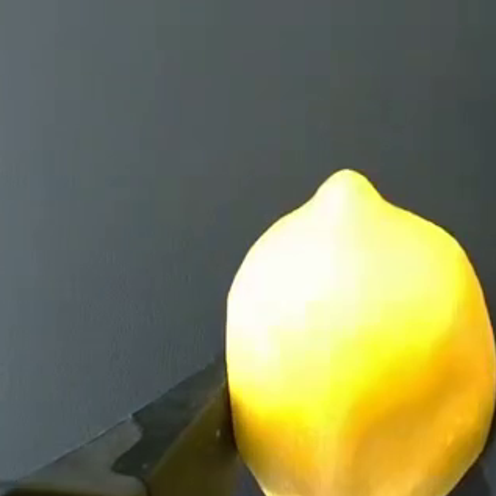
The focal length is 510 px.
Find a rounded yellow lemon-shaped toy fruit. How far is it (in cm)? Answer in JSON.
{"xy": [360, 359], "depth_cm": 7.2}
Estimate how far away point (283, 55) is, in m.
0.117
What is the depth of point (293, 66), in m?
0.117
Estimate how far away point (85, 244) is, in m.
0.118
